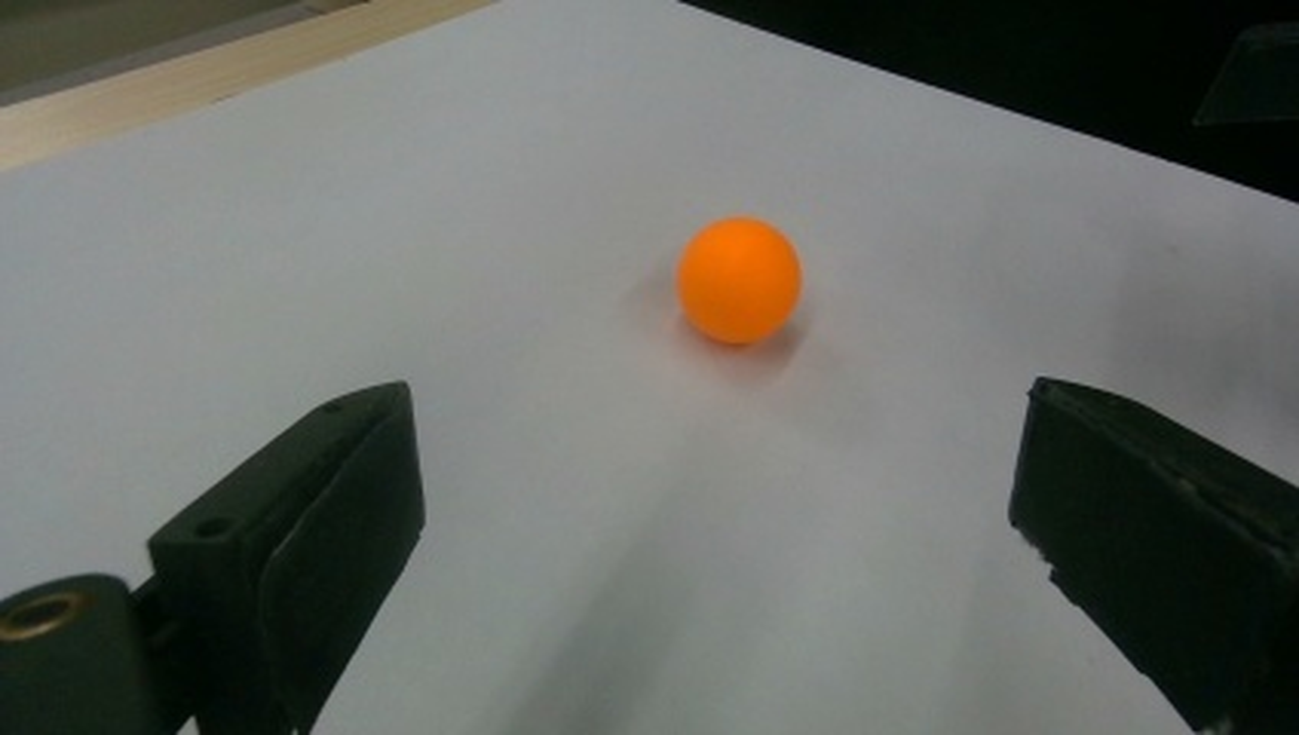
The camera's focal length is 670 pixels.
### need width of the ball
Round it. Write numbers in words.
Four centimetres.

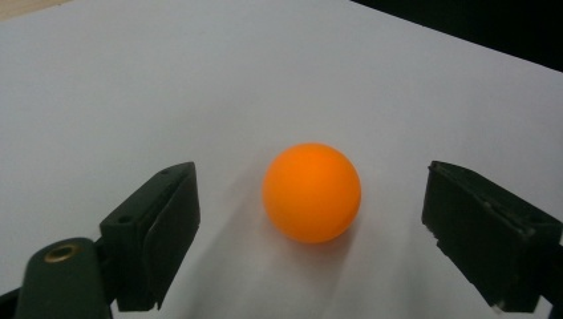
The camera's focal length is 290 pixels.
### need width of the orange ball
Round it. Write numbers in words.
Four centimetres.

